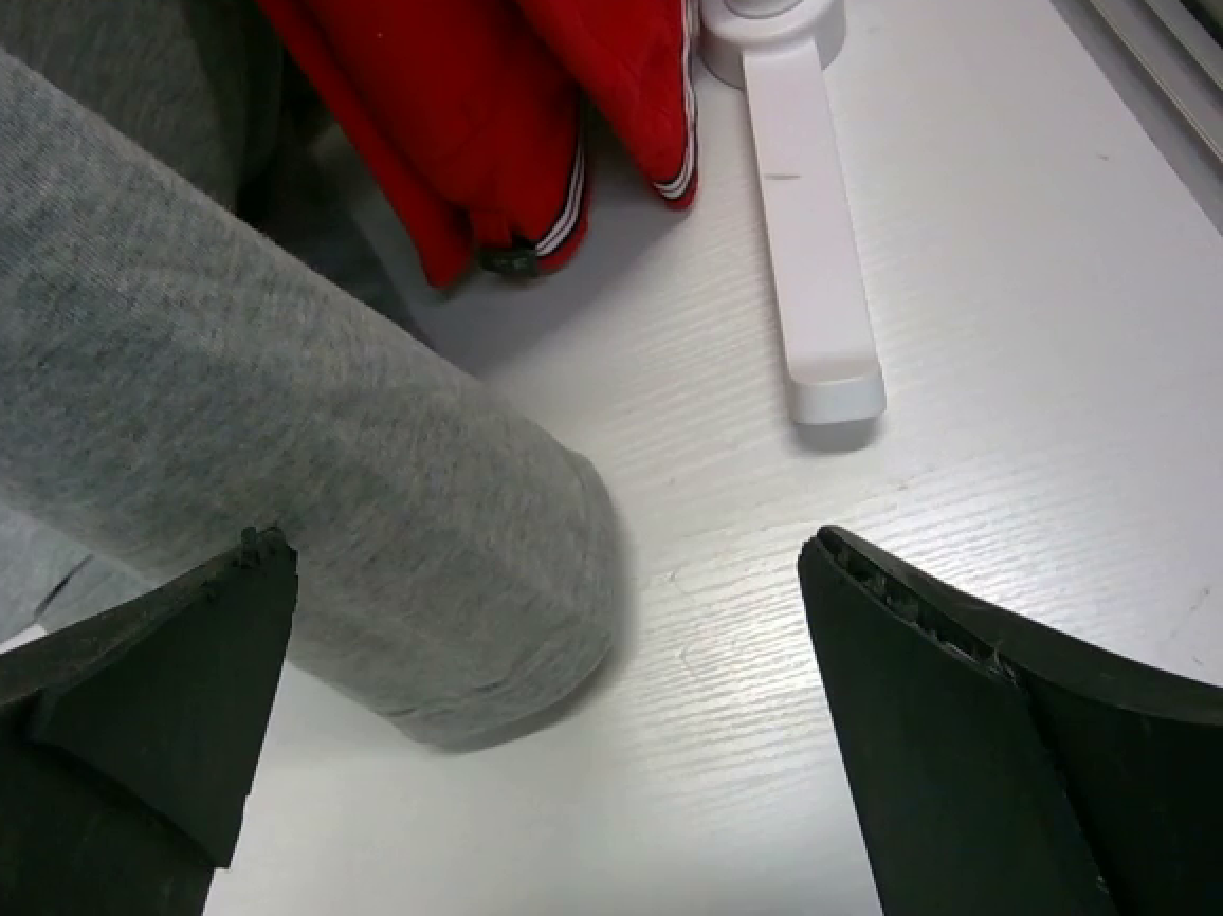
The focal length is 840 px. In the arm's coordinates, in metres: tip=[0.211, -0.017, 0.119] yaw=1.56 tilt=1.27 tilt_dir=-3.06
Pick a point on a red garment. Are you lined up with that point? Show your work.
Red garment: at (453, 28)
Spot straight below the gripper: (672, 646)
Gap right in the picture ≈ -0.021 m
Gap up in the picture ≈ 0.131 m
Picture right, in the arm's axes = (cos(yaw), sin(yaw)) = (cos(1.56), sin(1.56)) = (0.011, 1.000)
Picture up, in the arm's axes = (-sin(yaw), cos(yaw)) = (-1.000, 0.011)
Move = gap right · picture right + gap up · picture up = -0.021 · (0.011, 1.000) + 0.131 · (-1.000, 0.011) = (-0.131, -0.020) m
Goal = tip + move = (0.211, -0.017) + (-0.131, -0.020) = (0.080, -0.037) m
Length of the move = √((-0.131)² + (-0.020)²) = 0.133 m
Lined up (within 0.02 m)? 0.133 ≥ 0.02, so no
